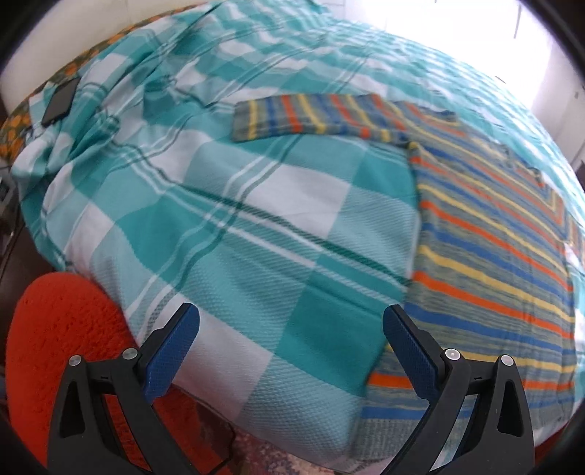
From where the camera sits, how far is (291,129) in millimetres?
261

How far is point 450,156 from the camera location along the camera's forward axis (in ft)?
0.827

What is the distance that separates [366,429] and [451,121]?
493 millimetres

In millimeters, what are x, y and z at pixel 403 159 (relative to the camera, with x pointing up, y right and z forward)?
(103, 142, 245)

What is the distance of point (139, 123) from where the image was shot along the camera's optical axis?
0.286 m

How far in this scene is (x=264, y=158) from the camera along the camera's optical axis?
0.236 m

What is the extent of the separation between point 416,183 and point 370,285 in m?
0.139

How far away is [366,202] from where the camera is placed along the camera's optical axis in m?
0.204

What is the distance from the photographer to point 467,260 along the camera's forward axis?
0.555 ft

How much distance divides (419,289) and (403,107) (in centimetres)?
34.4

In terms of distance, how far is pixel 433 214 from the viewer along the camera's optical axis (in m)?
0.192

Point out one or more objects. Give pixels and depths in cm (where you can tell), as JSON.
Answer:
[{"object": "striped knit sweater", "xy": [490, 234]}, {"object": "orange fluffy rug", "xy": [62, 344]}, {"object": "teal checked bedspread", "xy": [263, 205], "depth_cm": 19.9}, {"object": "dark phone", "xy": [60, 101]}]

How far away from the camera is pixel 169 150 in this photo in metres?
0.258

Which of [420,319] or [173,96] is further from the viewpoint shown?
[173,96]

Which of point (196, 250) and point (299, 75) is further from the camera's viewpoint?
point (299, 75)

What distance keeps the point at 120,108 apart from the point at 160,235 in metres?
0.262

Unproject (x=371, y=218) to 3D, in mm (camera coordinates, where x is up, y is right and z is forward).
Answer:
(21, 73, 194)
